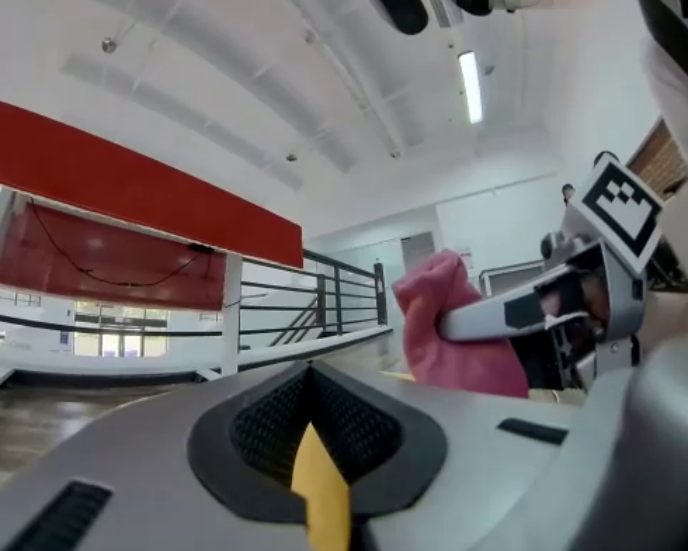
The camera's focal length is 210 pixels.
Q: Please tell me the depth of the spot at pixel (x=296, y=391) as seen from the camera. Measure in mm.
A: 91mm
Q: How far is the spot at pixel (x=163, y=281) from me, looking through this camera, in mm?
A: 769mm
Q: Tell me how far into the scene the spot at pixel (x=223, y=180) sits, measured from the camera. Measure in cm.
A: 421.1cm
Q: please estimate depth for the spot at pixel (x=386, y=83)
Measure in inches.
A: 99.8in
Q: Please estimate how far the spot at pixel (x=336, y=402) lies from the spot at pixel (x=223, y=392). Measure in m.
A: 0.046m
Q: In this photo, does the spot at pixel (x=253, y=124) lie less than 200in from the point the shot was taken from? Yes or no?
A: Yes
